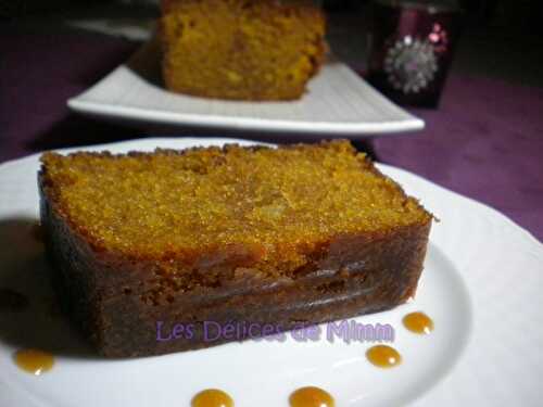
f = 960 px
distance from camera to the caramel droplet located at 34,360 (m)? Close to 0.234 metres.
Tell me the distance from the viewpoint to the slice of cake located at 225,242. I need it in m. Maybe 0.237 metres.
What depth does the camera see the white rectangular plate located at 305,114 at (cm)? Maybe 39.4 centimetres.
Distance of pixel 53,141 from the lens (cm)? Around 36.6 centimetres.
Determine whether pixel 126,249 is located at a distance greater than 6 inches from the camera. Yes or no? yes
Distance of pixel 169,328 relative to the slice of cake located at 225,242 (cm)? Roughly 2.7 centimetres.
